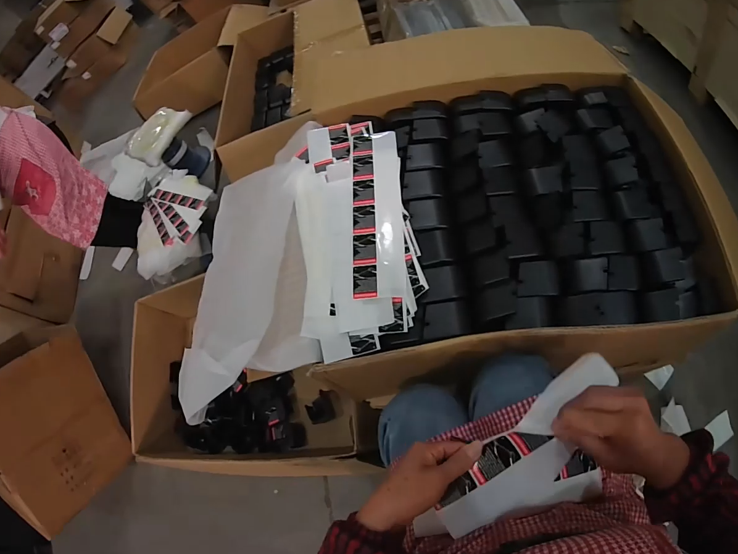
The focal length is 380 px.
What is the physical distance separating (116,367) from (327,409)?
3.521 feet

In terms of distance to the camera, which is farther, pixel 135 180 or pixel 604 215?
pixel 135 180

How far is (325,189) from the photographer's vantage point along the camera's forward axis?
620mm

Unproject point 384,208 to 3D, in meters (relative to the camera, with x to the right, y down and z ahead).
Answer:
(0.025, -0.107, 0.585)

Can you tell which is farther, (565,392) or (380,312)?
(380,312)

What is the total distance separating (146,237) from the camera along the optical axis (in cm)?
101.0

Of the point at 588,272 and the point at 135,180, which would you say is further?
the point at 135,180

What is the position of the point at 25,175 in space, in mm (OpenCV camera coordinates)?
(-1010, -352, 760)

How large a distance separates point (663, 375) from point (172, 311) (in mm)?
1385

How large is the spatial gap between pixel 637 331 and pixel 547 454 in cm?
24.7

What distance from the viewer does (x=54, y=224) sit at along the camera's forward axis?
35.25 inches

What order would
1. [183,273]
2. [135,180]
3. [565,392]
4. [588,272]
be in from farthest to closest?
[135,180]
[183,273]
[588,272]
[565,392]

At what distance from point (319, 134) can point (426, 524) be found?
67.3cm

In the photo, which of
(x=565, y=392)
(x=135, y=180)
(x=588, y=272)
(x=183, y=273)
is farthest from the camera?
(x=135, y=180)

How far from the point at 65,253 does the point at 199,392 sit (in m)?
1.529

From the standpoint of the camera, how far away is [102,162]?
5.075 ft

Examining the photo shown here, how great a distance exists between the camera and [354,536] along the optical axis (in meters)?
0.279

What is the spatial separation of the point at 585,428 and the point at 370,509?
20.8cm

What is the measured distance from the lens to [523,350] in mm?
475

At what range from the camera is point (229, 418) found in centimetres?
92.1

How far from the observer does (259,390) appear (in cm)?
102.5

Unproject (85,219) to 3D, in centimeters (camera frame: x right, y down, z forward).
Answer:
(-91.0, -21.9, 97.4)

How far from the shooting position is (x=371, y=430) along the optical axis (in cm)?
65.5
